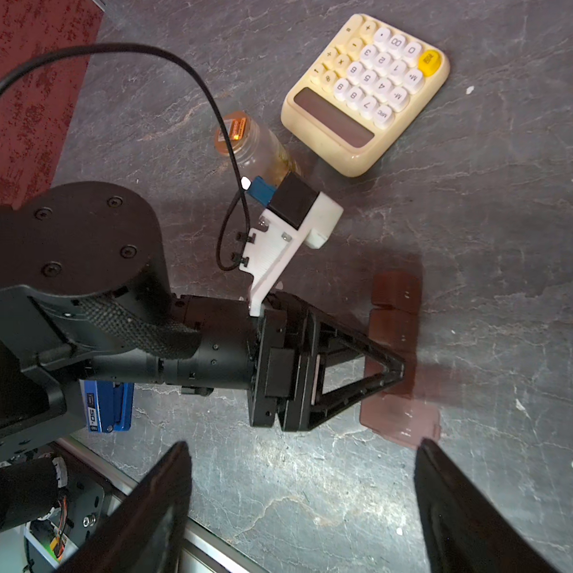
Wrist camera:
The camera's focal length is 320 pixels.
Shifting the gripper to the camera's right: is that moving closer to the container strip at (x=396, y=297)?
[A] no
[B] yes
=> B
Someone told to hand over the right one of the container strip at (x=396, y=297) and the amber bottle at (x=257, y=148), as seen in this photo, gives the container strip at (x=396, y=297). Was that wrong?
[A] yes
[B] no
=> B
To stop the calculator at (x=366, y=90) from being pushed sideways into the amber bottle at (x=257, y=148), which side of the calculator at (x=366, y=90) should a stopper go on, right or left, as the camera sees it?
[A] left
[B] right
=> A
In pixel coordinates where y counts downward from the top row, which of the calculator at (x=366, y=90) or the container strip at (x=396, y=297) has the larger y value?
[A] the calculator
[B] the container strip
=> B
